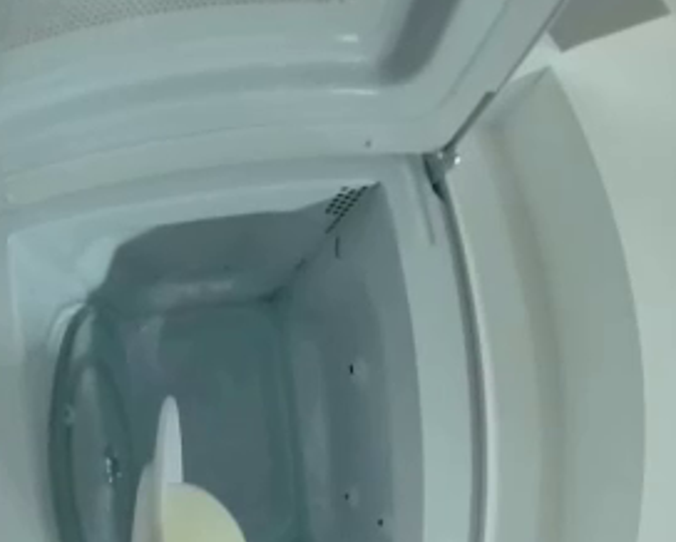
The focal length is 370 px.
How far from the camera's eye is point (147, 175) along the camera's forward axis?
0.496 ft

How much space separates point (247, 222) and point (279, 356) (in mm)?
202

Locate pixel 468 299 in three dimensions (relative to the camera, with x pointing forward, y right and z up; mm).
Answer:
(197, 63, -12)

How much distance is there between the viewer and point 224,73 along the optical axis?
0.421 ft

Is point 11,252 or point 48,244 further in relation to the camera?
point 48,244

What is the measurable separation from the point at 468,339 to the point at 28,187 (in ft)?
0.68

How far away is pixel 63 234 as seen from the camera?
15.5 cm

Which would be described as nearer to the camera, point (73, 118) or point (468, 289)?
point (73, 118)

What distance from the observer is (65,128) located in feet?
0.37

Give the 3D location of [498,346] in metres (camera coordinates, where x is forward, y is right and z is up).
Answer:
(0.194, 0.079, -0.033)

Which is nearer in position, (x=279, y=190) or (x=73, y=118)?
(x=73, y=118)

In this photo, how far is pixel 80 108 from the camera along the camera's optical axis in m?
0.11

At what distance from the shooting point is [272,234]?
0.881 feet

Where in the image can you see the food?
[205,540]

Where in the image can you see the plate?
(162,491)

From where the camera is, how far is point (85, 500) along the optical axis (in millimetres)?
147

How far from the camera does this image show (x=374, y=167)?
0.20m

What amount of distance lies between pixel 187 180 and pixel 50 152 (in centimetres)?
6.1

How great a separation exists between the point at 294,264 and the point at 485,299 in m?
0.17
